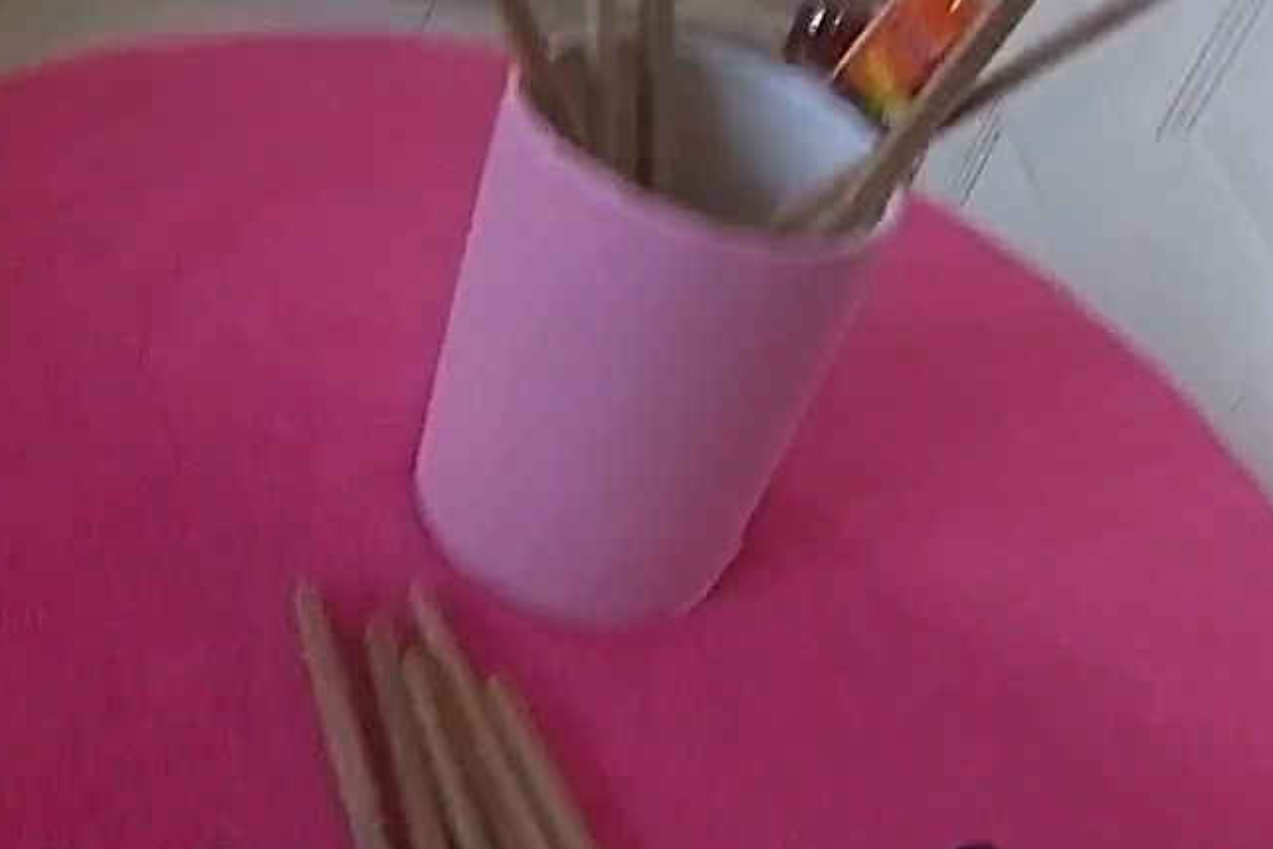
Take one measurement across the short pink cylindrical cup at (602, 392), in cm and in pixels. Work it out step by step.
Actual size: about 13.3 cm
Opposite edges: (515, 603), (745, 49)
Size in pixels = sqrt((745 - 515)^2 + (603 - 49)^2) = 600 px
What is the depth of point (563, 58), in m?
0.228
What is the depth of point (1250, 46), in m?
0.646
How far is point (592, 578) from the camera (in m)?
0.271
